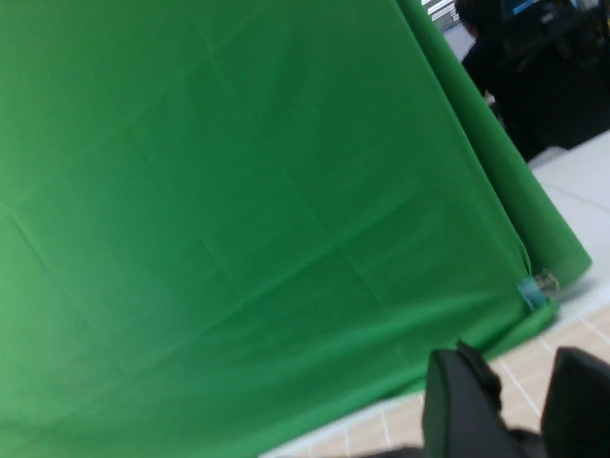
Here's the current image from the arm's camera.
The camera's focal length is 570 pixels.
Determine whether the spot at pixel [257, 259] is located at a distance greater than 100 centimetres from the camera.
Answer:
Nope.
camera to the spot at pixel [104, 350] distance pls
I need it in cm.
Answer:
70.1 centimetres.
which of the spot at pixel [565, 108] and the spot at pixel [114, 46] does the camera see from farther away
Answer:
The spot at pixel [565, 108].
